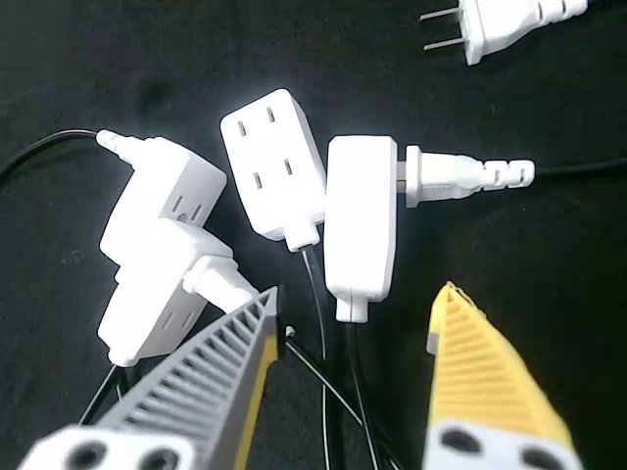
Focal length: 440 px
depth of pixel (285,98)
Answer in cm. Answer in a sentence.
Seen from the camera, pixel (285,98) lies at a depth of 16.2 cm.
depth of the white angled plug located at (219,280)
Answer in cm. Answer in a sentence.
Seen from the camera, the white angled plug located at (219,280) lies at a depth of 15.2 cm.
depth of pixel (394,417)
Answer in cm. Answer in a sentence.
Seen from the camera, pixel (394,417) lies at a depth of 14.2 cm.
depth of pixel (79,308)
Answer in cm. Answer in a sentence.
Seen from the camera, pixel (79,308) lies at a depth of 19.7 cm.
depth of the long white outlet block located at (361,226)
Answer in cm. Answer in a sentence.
Seen from the camera, the long white outlet block located at (361,226) lies at a depth of 12.8 cm.
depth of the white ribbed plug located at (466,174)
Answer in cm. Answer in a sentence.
Seen from the camera, the white ribbed plug located at (466,174) lies at a depth of 13.4 cm.
